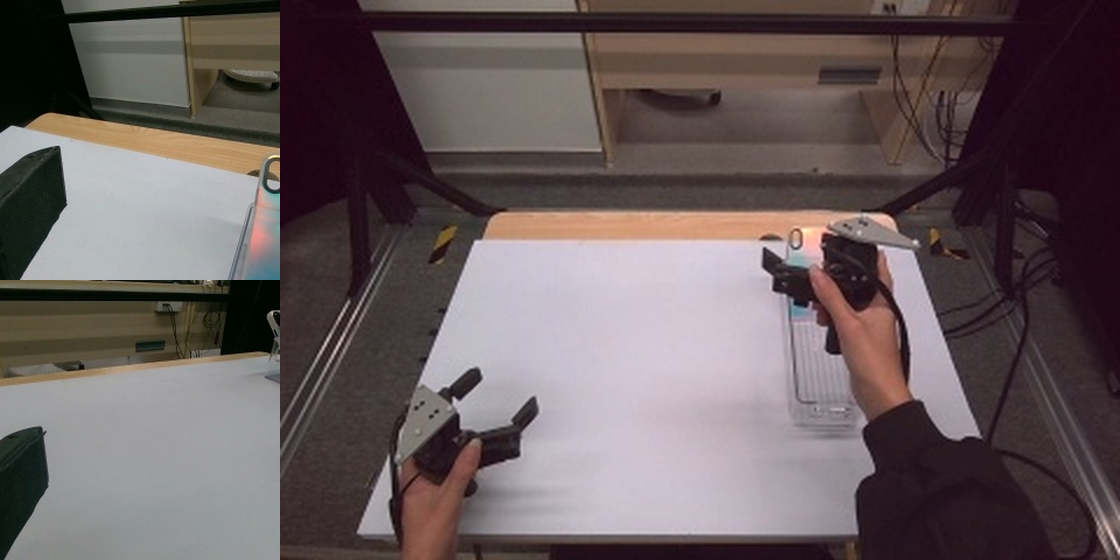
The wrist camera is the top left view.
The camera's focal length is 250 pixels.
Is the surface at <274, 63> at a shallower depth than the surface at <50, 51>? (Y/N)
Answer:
Y
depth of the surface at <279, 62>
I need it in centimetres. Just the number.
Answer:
117.5
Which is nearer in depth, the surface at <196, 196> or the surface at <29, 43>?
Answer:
surface at <196, 196>
